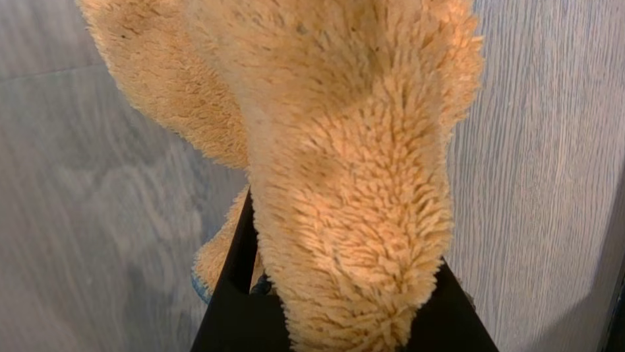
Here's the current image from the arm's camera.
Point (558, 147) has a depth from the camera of 37.2 centimetres.
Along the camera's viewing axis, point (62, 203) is 33.0 centimetres out.
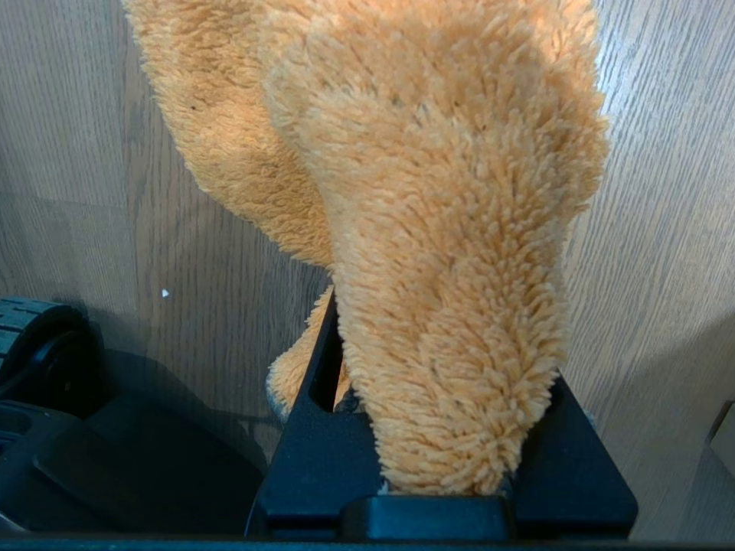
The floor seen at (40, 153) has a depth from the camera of 45.1 centimetres.
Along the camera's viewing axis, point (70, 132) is 44.1 centimetres out.
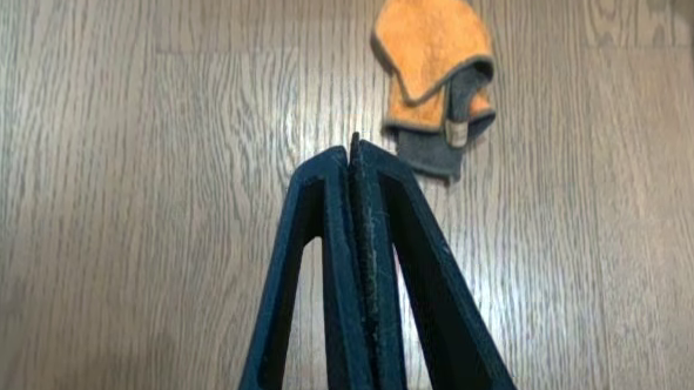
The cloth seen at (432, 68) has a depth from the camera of 63.9 centimetres.
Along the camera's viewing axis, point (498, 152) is 66.9 centimetres out.
